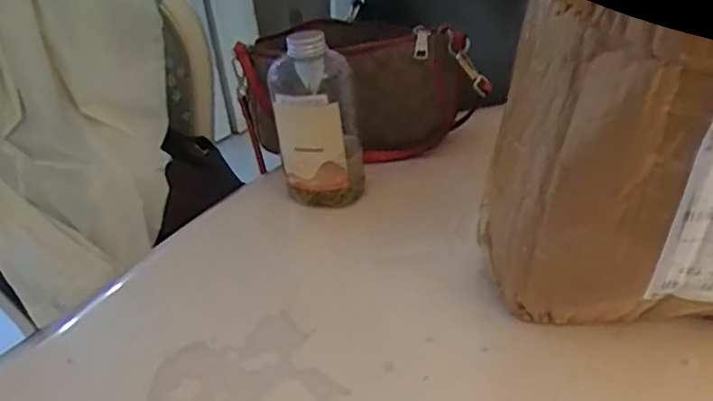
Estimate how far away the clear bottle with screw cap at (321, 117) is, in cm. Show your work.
Endpoints: (303, 30), (327, 207)
True span: about 16.0 cm
Span in the image = sqrt((327 - 303)^2 + (207 - 30)^2) = 179 px
Focal length: about 600 px
Depth = focal length * true span / span in the image = 600 * 16.0 / 179 = 53.6 cm
